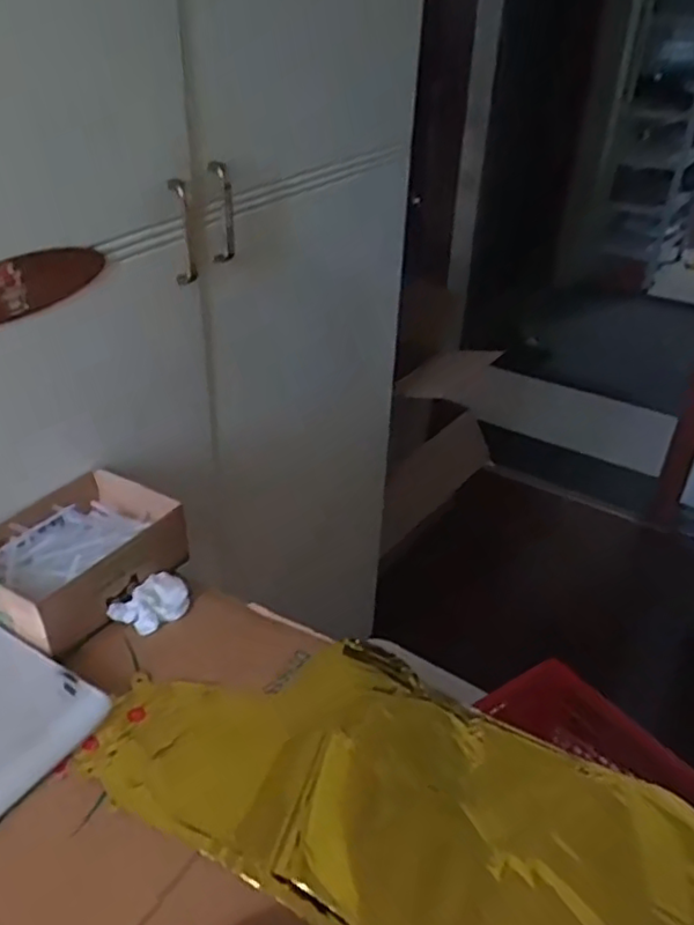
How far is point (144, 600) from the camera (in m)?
0.671
